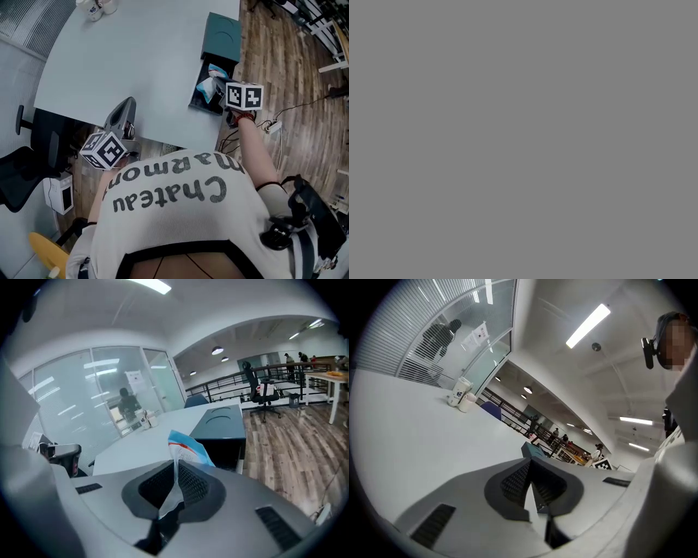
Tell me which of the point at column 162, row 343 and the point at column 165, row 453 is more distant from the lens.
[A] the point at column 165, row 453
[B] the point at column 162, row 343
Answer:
B
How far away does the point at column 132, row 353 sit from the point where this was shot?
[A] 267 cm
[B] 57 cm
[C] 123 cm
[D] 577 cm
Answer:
C
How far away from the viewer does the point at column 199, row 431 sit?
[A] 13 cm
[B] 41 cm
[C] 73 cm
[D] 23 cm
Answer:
D
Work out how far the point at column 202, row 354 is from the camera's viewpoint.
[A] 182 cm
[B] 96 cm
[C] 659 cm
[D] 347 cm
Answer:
D
